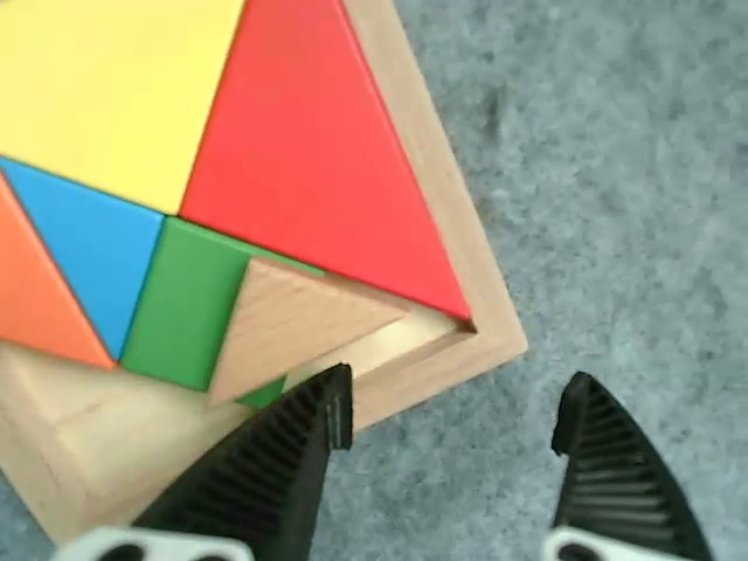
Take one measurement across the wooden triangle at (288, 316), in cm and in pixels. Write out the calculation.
Actual size: about 2.4 cm
Endpoints: (260, 259), (309, 359)
Apparent size = sqrt((309 - 260)^2 + (359 - 259)^2) = 111 px
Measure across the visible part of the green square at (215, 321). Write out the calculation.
Actual size: about 3.5 cm
Endpoints: (192, 388), (244, 243)
Apparent size = sqrt((244 - 192)^2 + (388 - 243)^2) = 154 px
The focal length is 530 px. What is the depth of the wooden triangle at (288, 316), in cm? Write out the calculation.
Distance from the camera = focal length * actual size / apparent size = 530 * 2.4 / 111 = 11.5 cm
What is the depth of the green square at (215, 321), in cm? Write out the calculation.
Distance from the camera = focal length * actual size / apparent size = 530 * 3.5 / 154 = 12.0 cm
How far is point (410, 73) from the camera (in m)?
0.111
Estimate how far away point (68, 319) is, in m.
0.111
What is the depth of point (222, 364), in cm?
11.4
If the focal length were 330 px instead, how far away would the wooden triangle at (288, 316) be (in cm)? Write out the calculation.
Distance from the camera = focal length * actual size / apparent size = 330 * 2.4 / 111 = 7.1 cm
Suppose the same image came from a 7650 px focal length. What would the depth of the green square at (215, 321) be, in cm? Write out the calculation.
Distance from the camera = focal length * actual size / apparent size = 7650 * 3.5 / 154 = 173.9 cm
